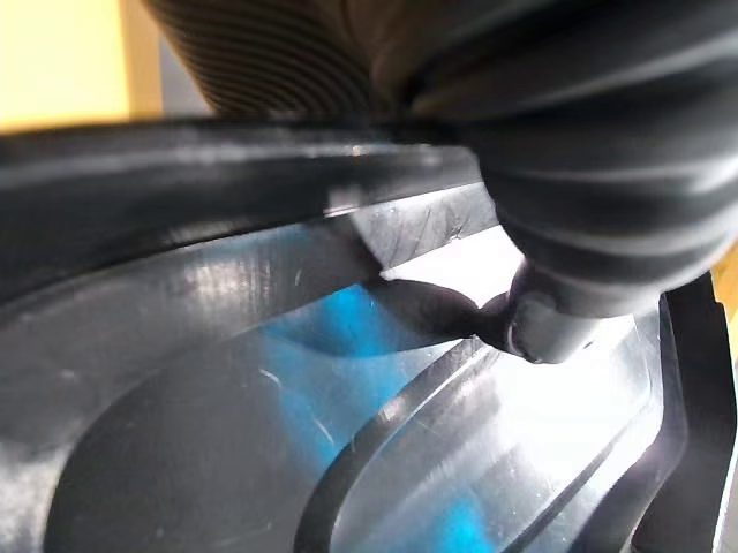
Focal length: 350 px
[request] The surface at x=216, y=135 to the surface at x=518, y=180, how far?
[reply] Straight line: 4.6 cm.
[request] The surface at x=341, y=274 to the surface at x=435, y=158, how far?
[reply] Straight line: 3.2 cm.
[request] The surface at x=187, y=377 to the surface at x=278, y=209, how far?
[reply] Straight line: 4.0 cm.
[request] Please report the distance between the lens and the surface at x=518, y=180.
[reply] 5.6 cm from the camera.
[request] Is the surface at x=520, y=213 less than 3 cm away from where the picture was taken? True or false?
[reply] false
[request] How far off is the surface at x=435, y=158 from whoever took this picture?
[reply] The depth is 7.1 cm.
